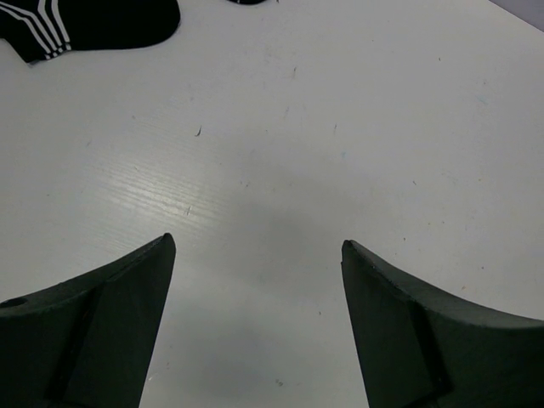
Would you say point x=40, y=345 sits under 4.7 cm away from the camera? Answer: No.
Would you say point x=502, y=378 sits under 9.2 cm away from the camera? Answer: Yes.
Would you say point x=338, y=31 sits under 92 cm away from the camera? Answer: Yes.
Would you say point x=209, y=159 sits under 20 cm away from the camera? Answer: No.
